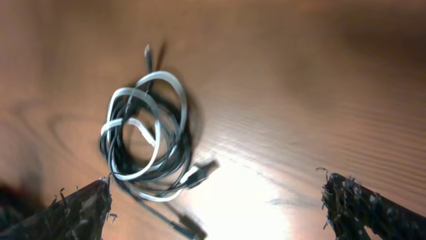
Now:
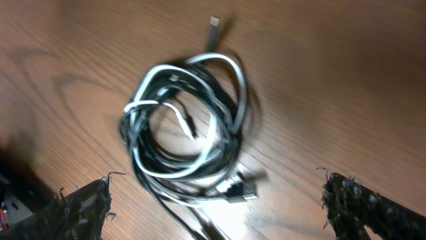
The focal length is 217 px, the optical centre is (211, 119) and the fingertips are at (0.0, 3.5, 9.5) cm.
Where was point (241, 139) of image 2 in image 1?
[190, 136]
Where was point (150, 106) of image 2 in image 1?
[119, 123]
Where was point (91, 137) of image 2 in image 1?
[83, 163]
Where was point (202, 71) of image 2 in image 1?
[149, 87]
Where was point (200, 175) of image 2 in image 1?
[166, 173]
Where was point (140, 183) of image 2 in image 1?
[123, 190]
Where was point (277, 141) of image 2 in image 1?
[220, 131]
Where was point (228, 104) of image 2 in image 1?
[173, 110]
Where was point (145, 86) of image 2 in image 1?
[111, 107]
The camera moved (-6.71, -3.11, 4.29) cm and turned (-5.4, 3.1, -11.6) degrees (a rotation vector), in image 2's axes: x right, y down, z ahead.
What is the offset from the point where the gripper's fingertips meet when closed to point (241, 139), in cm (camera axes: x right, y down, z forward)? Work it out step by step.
Same point in image 1: (190, 136)
Lens distortion: small
With the camera's turn undone = (190, 136) rotated by (5.4, -3.1, 11.6) degrees = (177, 110)
Disparity in x = 177 - 241 = -64 px
Pixels from centre = 177 - 211 = -34 px
Depth = (focal length * move right - pixels from centre * move ahead) / disparity = (217 * (-6.71) - (-34) * 4.29) / (-64) = (-1456.07 - (-145.86)) / (-64) = -1310.21 / (-64) = 20.5 cm
Right of the camera = (x - centre x) * depth / focal length = (241 - 211) * 20.5 / 217 = 2.8 cm
Down from the camera = (y - centre y) * depth / focal length = (139 - 119) * 20.5 / 217 = 1.9 cm
Offset = (right, down, depth) - fingertips = (2.8, 1.9, 20.5) - (0.0, 3.5, 9.5) = (2.8, -1.6, 11.0) cm
Between the fingers? no
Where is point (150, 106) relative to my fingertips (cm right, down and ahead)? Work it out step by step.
Same point in image 1: (119, 123)
Lens distortion: small
With the camera's turn undone = (119, 123) rotated by (5.4, -3.1, 11.6) degrees = (107, 82)
Disparity in x = 107 - 150 = -43 px
Pixels from centre = 107 - 211 = -104 px
Depth = (focal length * move right - pixels from centre * move ahead) / disparity = (217 * (-6.71) - (-104) * 4.29) / (-43) = (-1456.07 - (-446.16)) / (-43) = -1009.91 / (-43) = 23.5 cm
Right of the camera = (x - centre x) * depth / focal length = (150 - 211) * 23.5 / 217 = -6.6 cm
Down from the camera = (y - centre y) * depth / focal length = (106 - 119) * 23.5 / 217 = -1.4 cm
Offset = (right, down, depth) - fingertips = (-6.6, -1.4, 23.5) - (0.0, 3.5, 9.5) = (-6.6, -4.9, 14.0) cm
Between the fingers? no
